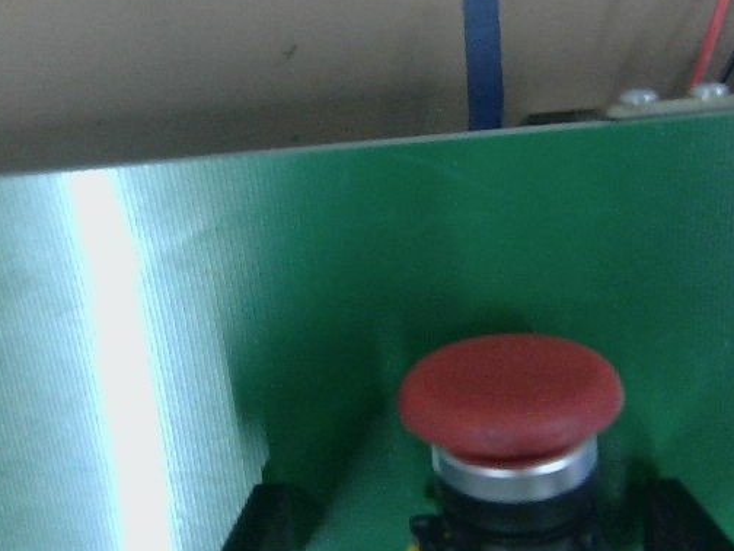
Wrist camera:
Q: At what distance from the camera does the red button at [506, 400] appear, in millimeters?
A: Around 120 millimeters
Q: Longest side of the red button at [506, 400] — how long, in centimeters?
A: Around 4.1 centimeters
